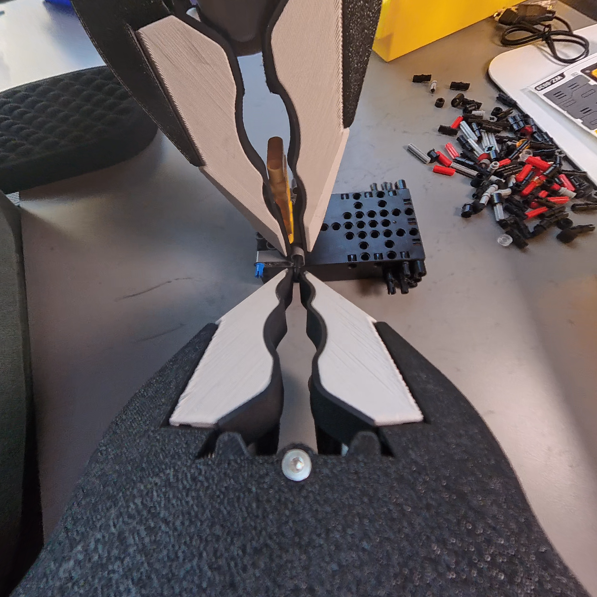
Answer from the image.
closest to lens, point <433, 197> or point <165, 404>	point <165, 404>
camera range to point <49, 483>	154 mm
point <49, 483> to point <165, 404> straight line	163 mm
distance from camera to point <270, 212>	124 mm
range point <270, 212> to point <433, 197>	148 mm
